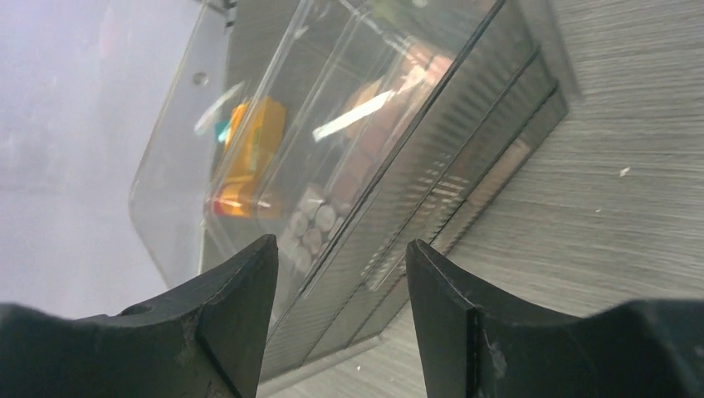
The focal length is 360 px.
* **the point at [528, 236]/the point at [686, 313] farther from lens:** point at [528, 236]
* **the point at [80, 257] or the point at [648, 93] in front:** point at [648, 93]
* **depth reading for the point at [576, 141] (cm):** 24.0
* **depth to the point at [24, 119] (cm):** 40.4
* **camera-to-point at [139, 87] distance (cm):** 49.1
* **point-to-point distance the point at [24, 119]–the point at [80, 257] (cm):** 17.7
